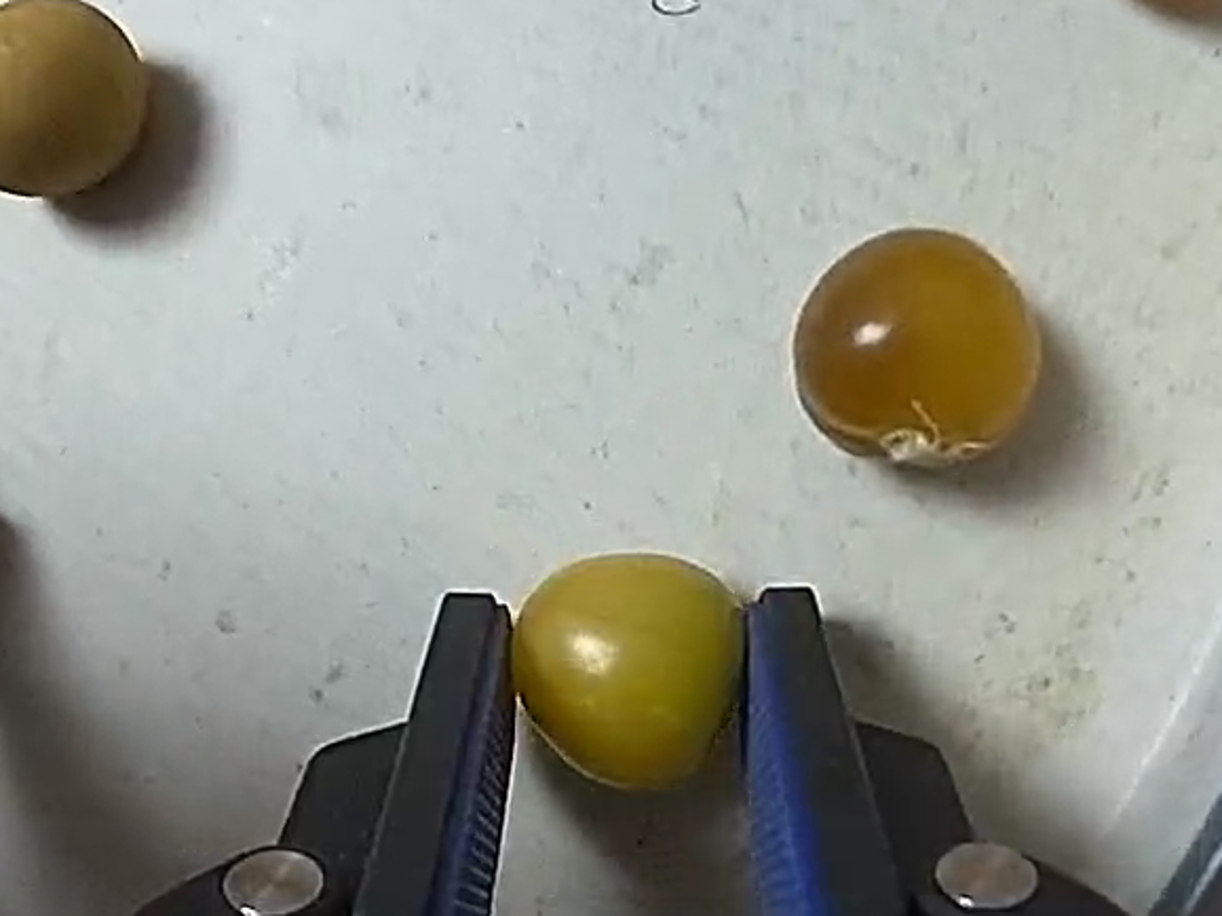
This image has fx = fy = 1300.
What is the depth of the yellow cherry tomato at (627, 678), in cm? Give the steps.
Real size ≈ 2.2 cm
Endpoints: (627, 554), (627, 792)
Size in the image = 792 − 554 = 238 px
Distance from the camera = focal length × real size / size in the image = 1300 × 2.2 / 238 = 12.0 cm
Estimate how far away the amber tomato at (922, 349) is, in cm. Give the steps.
Real size ≈ 2.3 cm
Endpoints: (792, 349), (1043, 349)
Size in the image = 1043 − 792 = 251 px
Distance from the camera = focal length × real size / size in the image = 1300 × 2.3 / 251 = 11.9 cm
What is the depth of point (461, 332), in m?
0.14
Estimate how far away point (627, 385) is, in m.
0.14
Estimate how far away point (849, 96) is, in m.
0.14
